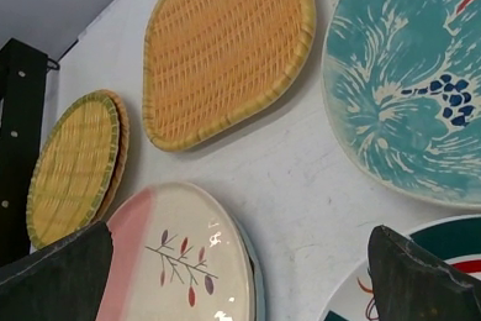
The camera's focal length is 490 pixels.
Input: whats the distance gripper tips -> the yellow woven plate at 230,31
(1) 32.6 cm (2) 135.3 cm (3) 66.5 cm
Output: 1
